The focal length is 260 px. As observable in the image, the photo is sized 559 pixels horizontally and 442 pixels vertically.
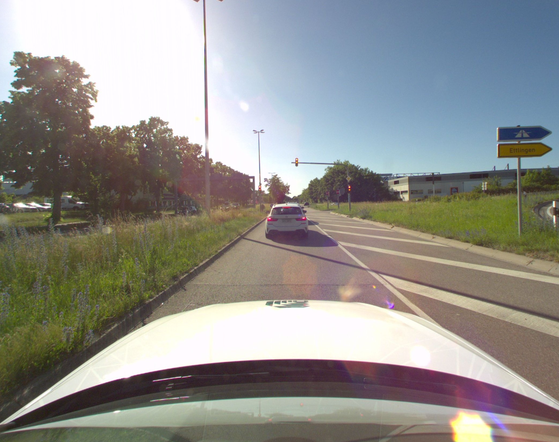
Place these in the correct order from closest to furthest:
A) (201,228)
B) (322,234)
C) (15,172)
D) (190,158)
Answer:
(201,228) → (322,234) → (15,172) → (190,158)

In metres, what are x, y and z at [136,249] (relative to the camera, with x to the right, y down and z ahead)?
(-3.36, 0.65, 6.23)

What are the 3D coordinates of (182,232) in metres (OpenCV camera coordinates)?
(-3.53, 0.40, 9.55)

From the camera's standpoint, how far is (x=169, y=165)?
4415cm

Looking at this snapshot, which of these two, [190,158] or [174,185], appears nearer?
[174,185]

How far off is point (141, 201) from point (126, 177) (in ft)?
79.0

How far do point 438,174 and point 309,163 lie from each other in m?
64.8

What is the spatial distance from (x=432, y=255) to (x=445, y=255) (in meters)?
0.39

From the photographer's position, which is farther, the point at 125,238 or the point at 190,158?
the point at 190,158

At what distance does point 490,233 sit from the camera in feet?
29.2

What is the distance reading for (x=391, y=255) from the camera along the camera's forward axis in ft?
24.1

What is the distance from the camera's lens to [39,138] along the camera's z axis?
22.5 metres

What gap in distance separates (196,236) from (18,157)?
79.5 feet

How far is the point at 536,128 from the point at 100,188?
3912 centimetres

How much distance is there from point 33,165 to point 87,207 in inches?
839

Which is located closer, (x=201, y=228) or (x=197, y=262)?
(x=197, y=262)

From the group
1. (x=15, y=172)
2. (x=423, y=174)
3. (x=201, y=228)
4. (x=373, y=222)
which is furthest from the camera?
(x=423, y=174)

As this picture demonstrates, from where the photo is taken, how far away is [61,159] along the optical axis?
25459 millimetres

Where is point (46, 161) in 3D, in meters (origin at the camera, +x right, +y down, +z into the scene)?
(-21.79, -5.49, 24.42)

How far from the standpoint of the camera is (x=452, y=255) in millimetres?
7186

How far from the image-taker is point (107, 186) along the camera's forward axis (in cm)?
3274

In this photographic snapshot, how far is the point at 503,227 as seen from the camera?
29.5ft

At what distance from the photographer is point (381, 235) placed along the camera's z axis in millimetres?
11344
